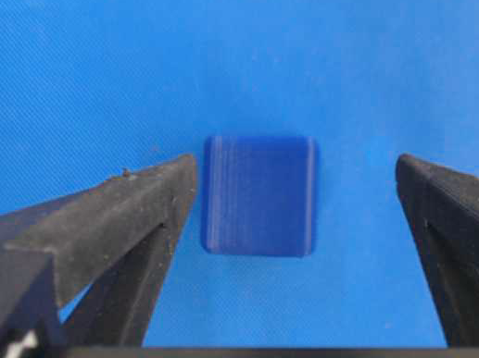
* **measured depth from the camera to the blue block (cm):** 20.1
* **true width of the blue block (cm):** 4.0
